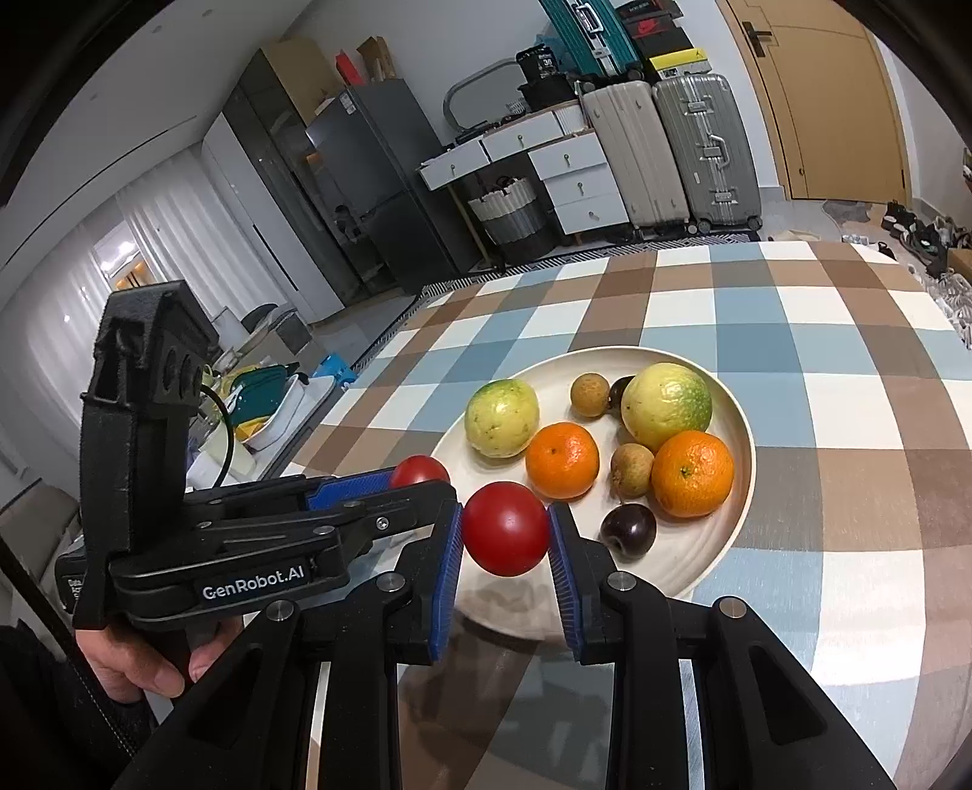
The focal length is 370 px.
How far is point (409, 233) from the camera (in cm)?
201.3
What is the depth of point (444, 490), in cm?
16.3
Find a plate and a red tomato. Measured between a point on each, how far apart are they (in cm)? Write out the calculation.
Plate: at (521, 604), depth ≈ 17.0 cm
Red tomato: at (504, 519), depth ≈ 11.0 cm
Offset in the image plane ≈ 6.2 cm
Depth offset = 17.0 - 11.0 = 6.0 cm
Total distance = √(offset in the image plane² + depth offset²) = √(6.2² + 6.0²) = 8.6 cm
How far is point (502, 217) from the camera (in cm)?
172.7
